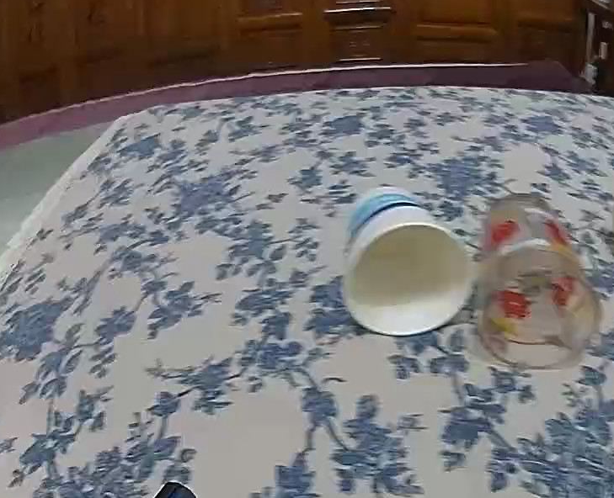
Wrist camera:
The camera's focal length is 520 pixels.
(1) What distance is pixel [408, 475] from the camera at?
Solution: 21.4 cm.
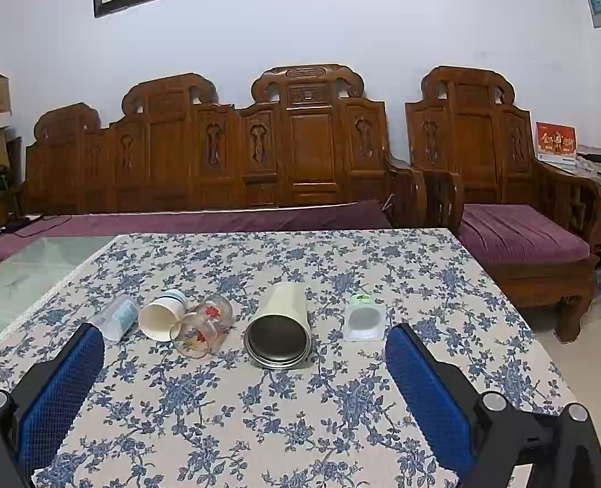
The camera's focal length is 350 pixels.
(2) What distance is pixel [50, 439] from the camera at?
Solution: 6.2 cm.
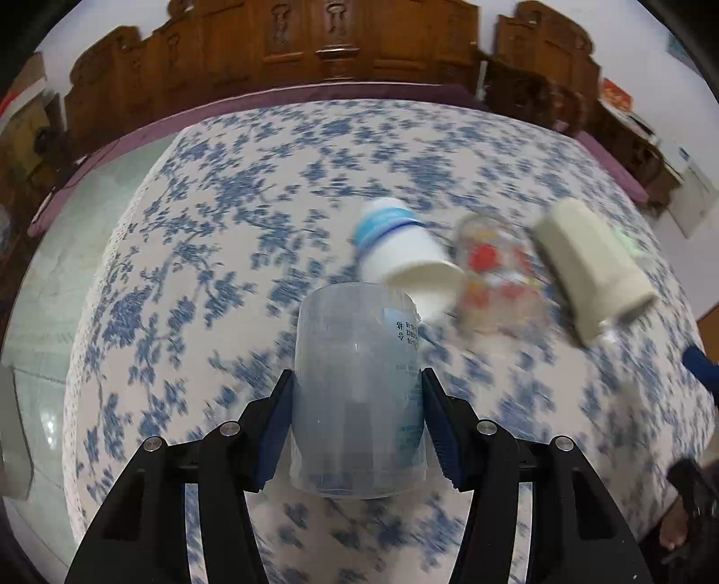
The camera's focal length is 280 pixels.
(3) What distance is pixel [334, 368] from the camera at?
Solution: 9.6 cm.
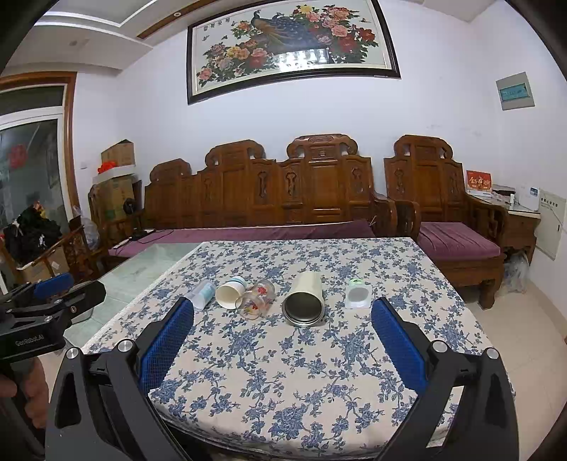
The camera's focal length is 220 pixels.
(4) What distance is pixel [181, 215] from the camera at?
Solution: 183.1 cm.
